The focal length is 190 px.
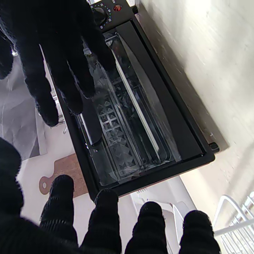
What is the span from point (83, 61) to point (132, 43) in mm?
146

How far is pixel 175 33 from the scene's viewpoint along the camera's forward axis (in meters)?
0.314

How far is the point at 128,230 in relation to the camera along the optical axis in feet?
1.821

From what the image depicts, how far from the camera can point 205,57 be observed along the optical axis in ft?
0.852

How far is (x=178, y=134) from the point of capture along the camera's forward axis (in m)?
0.277

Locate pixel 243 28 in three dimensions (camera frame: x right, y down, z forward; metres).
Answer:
(0.102, -0.086, 0.182)

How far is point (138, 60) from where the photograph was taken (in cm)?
31.2

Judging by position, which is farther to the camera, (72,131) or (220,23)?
(72,131)

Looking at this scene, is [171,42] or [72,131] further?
[171,42]

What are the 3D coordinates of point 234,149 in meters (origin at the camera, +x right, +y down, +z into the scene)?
(0.145, 0.031, 0.279)

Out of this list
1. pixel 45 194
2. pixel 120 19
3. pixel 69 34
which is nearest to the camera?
pixel 69 34

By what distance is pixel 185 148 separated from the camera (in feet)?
0.887

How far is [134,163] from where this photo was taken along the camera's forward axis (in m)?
0.269

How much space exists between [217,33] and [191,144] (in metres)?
0.136

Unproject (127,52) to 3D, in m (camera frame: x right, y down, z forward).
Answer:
(0.000, -0.120, 0.316)

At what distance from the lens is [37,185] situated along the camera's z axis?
0.622 m

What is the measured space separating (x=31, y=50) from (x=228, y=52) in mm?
201

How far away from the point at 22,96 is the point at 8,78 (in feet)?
0.503

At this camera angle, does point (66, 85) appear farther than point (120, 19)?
No

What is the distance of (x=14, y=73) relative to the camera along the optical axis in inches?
33.60

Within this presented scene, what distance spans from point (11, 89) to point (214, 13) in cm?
85.8

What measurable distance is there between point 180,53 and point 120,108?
136 millimetres

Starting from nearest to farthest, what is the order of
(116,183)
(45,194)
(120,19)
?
(116,183) < (120,19) < (45,194)
